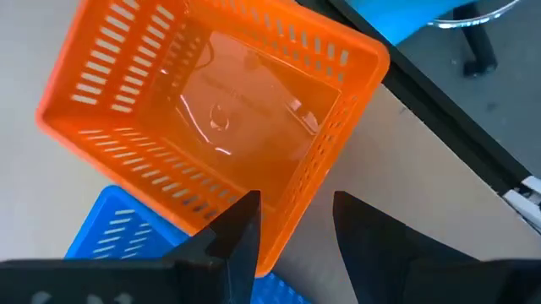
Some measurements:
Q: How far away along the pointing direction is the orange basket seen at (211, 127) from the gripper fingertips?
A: approx. 98 mm
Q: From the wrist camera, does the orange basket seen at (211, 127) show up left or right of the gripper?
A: left
